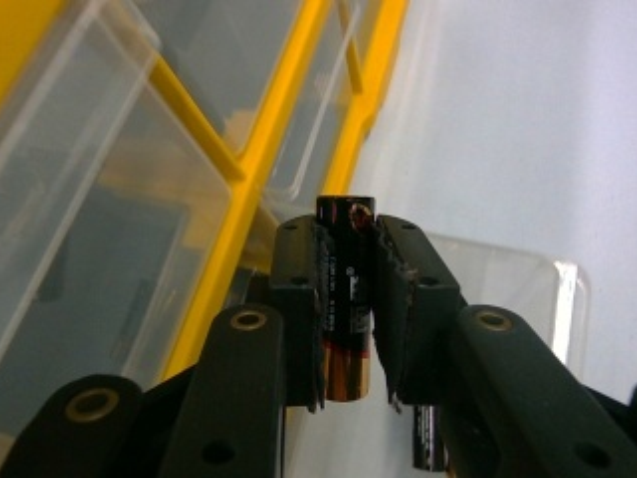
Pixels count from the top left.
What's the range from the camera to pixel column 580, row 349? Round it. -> I'd say 22cm.
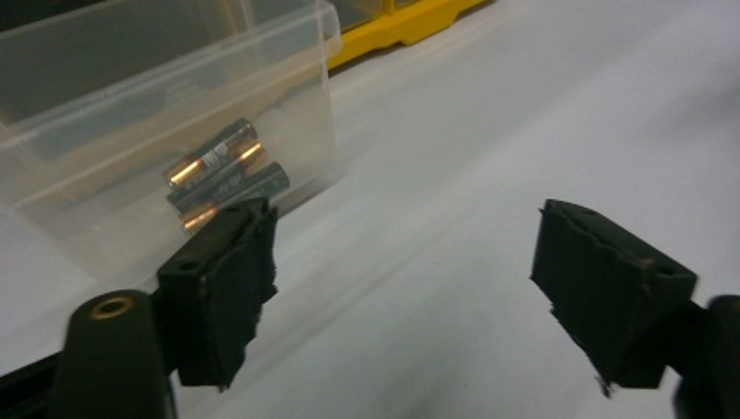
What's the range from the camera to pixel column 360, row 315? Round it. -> I'd say 16cm.
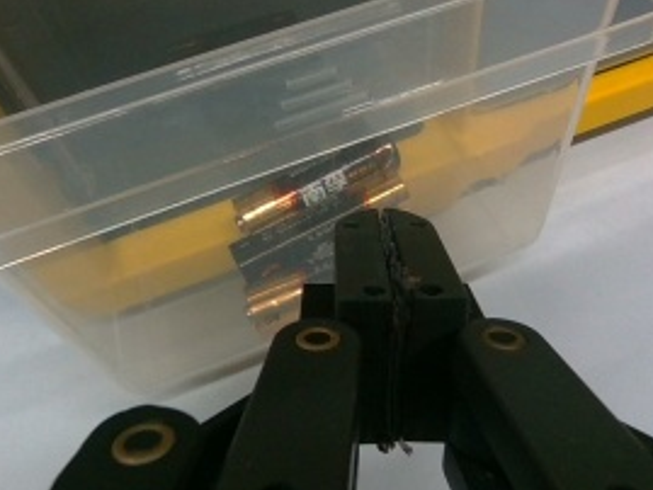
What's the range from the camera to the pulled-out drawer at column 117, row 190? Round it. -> I'd say 9cm.
